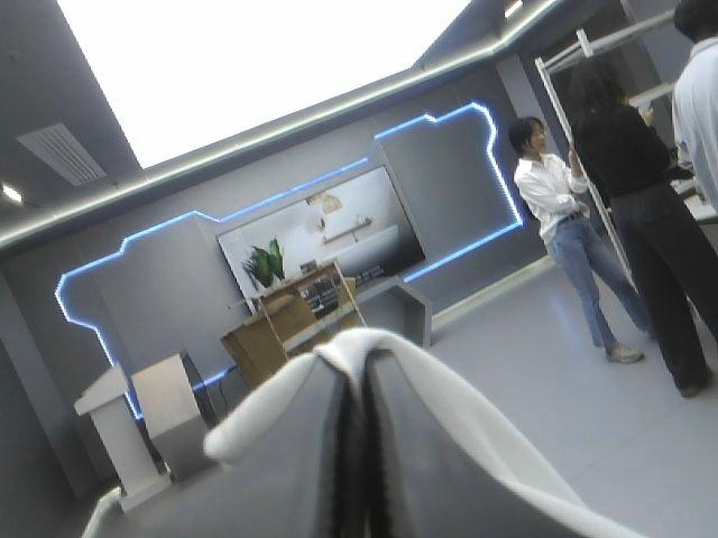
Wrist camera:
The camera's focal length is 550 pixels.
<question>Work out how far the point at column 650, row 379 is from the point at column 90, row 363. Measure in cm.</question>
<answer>464.0</answer>
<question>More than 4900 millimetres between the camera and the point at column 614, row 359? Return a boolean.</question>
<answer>false</answer>
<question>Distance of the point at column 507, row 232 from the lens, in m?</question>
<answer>6.458</answer>
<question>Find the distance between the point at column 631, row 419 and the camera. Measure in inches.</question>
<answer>109.5</answer>
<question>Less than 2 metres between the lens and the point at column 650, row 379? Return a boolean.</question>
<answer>false</answer>
